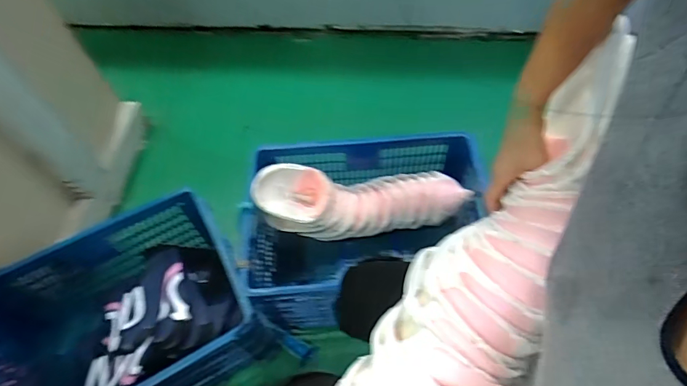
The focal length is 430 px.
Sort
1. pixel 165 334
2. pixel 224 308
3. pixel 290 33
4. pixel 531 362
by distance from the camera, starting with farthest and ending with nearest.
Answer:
pixel 290 33 > pixel 224 308 > pixel 165 334 > pixel 531 362

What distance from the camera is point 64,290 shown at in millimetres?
1122

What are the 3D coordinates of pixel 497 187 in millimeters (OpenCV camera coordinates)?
(200, -7, 555)

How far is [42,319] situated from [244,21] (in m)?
1.343

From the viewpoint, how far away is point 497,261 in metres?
0.465

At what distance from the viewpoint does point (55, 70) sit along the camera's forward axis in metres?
1.196

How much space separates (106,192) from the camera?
132.8cm

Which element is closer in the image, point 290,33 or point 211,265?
point 211,265

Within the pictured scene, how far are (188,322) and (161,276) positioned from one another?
138 mm

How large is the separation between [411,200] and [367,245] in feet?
0.658

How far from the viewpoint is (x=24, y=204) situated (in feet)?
3.808

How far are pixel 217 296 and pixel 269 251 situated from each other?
7.25 inches

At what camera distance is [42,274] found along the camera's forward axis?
104.8 centimetres

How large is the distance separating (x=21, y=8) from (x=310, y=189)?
2.778 ft

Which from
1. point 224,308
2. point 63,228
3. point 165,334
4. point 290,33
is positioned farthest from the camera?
point 290,33

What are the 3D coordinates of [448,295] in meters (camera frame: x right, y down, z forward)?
(0.111, 0.109, 0.452)

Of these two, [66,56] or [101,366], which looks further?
[66,56]

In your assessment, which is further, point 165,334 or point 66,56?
point 66,56

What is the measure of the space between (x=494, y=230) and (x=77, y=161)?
1.168m

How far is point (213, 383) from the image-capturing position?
1053 mm

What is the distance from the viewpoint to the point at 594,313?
272 mm

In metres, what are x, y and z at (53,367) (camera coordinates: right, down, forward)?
(-0.734, 0.444, 1.105)

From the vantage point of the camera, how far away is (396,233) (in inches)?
49.17
